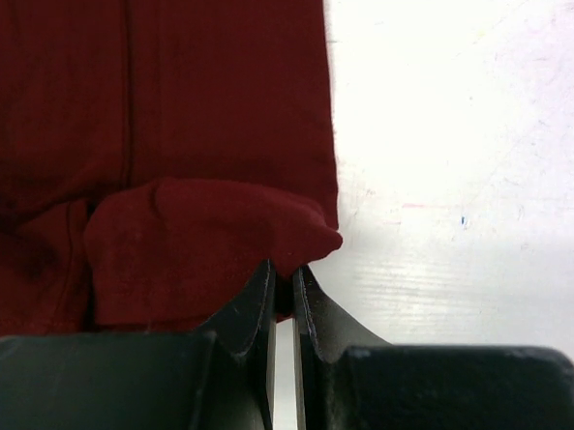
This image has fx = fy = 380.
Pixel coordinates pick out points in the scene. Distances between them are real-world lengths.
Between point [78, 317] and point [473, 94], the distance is 26.3 cm.
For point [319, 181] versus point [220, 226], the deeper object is point [319, 181].
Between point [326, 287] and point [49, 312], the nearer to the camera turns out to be point [49, 312].
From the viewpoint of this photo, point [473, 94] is 24.0 cm away.
